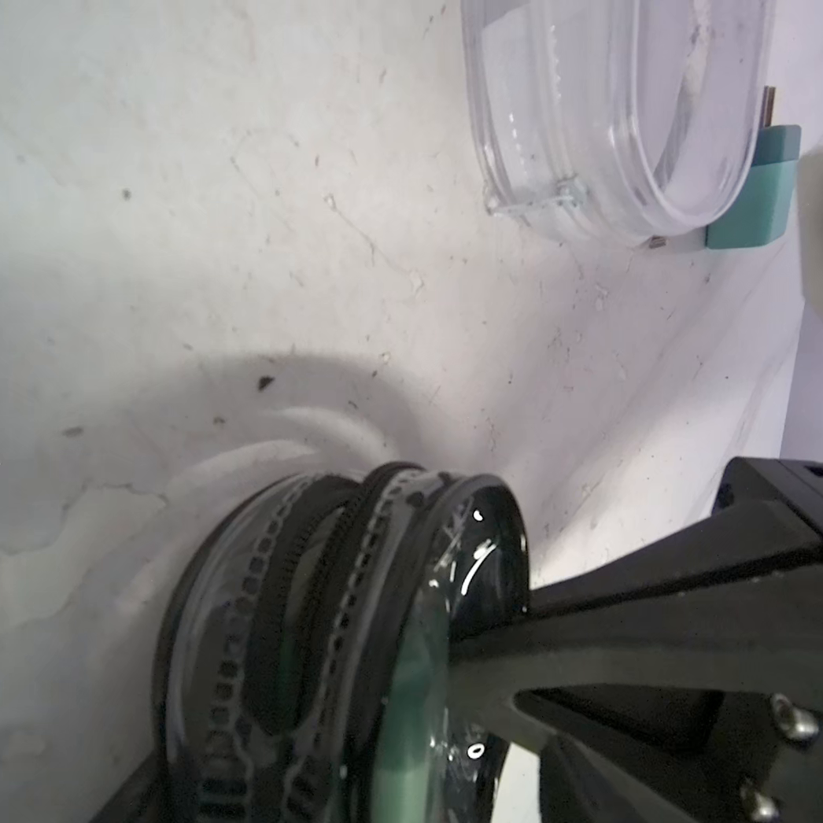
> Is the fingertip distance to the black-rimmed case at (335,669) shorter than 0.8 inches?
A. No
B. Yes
A
